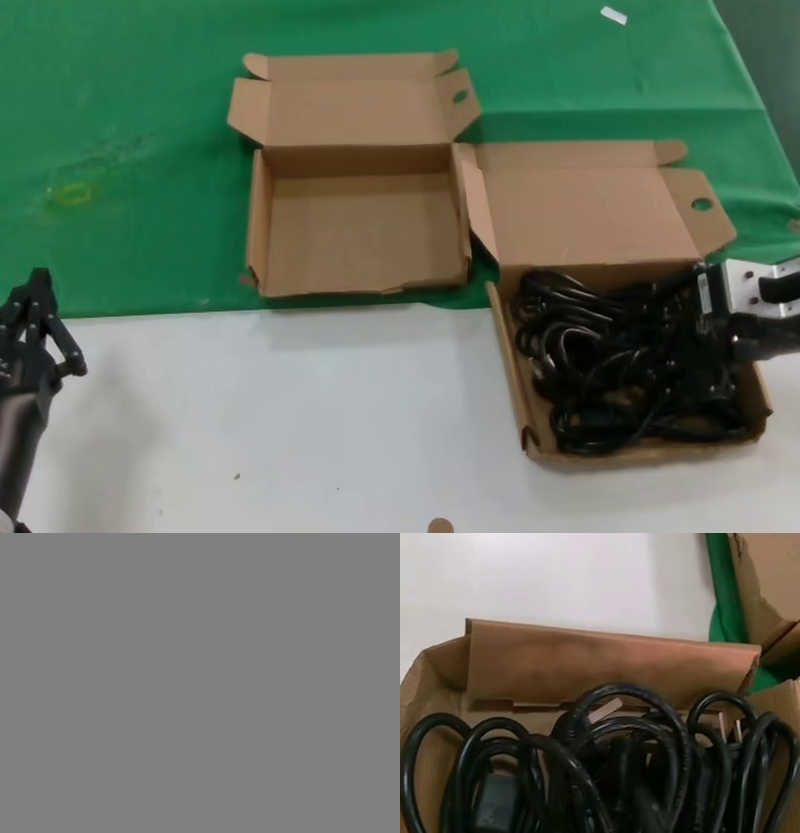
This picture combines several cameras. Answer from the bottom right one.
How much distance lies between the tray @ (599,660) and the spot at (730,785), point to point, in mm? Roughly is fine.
99
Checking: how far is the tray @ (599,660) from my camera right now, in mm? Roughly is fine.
251
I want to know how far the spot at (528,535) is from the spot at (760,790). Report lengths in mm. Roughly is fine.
240
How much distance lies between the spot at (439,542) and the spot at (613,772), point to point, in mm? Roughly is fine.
211
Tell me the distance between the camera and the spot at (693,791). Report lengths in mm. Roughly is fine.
224
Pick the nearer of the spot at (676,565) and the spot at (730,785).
spot at (730,785)
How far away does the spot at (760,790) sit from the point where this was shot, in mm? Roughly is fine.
234
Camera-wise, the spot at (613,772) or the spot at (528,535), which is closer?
spot at (613,772)
